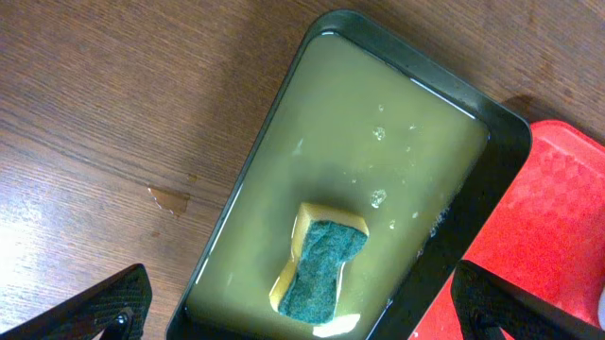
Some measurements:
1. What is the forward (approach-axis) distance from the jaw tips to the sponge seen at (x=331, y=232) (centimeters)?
11.6
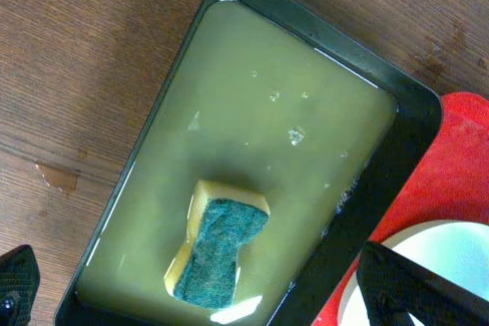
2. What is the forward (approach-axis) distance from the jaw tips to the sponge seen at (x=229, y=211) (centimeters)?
11.6
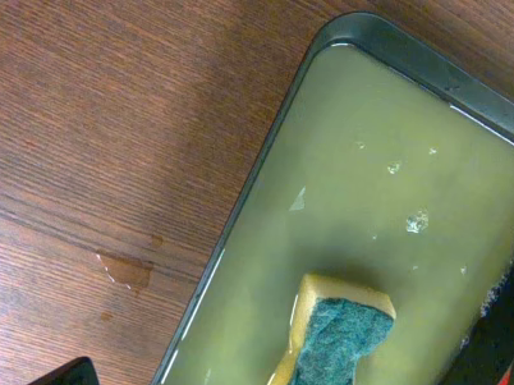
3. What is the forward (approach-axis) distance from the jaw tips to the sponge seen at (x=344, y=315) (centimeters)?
11.6
